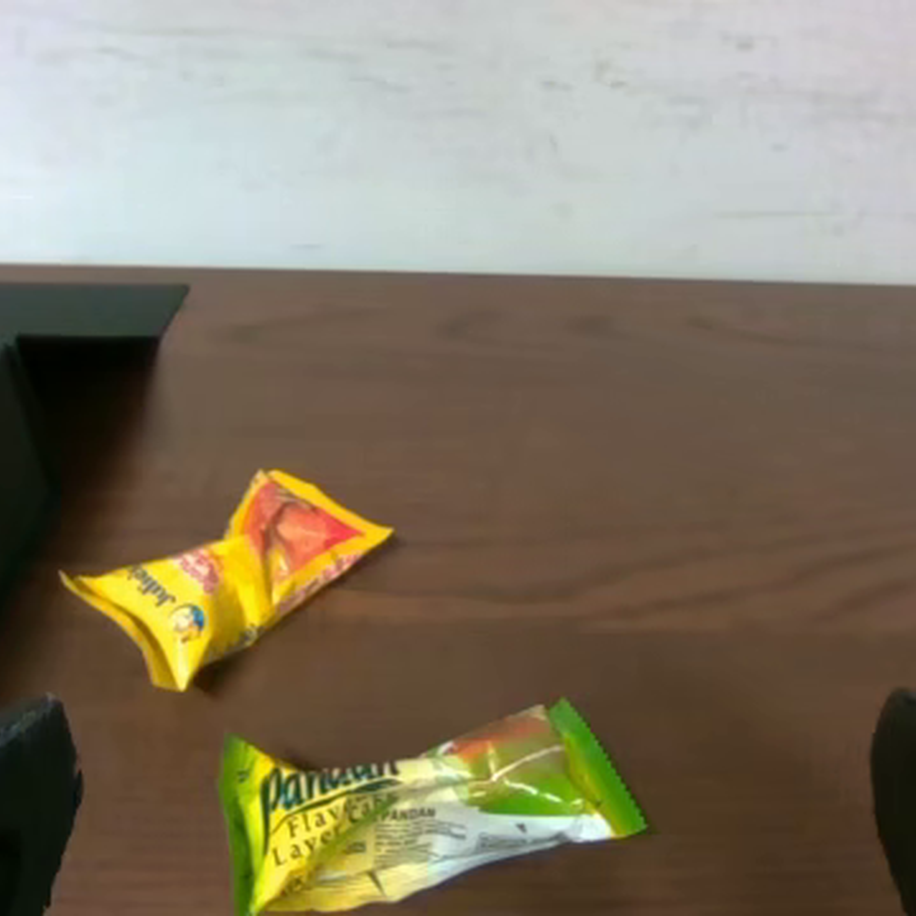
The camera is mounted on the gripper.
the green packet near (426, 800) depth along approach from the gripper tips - 109 millimeters
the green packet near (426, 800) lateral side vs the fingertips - left
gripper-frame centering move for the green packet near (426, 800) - left: 11 millimeters, then down: 124 millimeters
